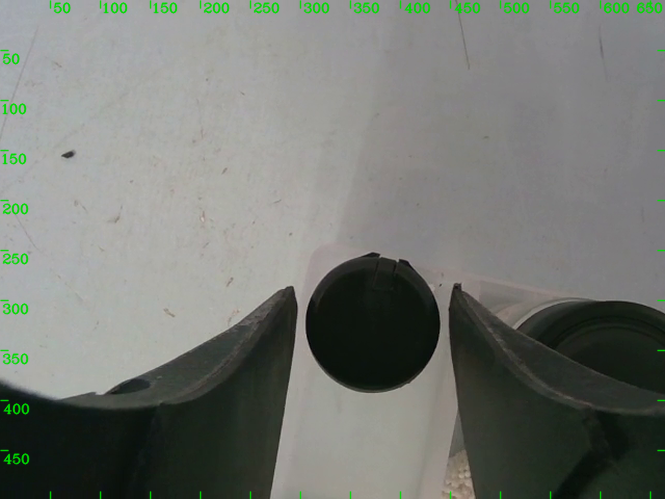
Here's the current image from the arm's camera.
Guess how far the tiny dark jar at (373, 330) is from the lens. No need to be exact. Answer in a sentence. The camera is 133 mm from the tiny dark jar at (373, 330).
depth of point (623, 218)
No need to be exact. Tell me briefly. Its depth is about 231 mm.
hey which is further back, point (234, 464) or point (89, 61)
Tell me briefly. That would be point (89, 61).
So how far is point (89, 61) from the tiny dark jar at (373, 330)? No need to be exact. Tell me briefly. The distance is about 253 mm.
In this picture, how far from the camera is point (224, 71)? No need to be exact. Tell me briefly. Estimated at 269 mm.
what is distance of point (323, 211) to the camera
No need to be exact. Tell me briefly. It's 252 mm away.
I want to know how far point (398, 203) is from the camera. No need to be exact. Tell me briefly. 247 mm.
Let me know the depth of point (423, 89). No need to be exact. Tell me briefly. The camera is 253 mm from point (423, 89).
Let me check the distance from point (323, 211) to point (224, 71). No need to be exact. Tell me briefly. About 103 mm.
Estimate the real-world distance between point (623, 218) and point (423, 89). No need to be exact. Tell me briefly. roughly 133 mm
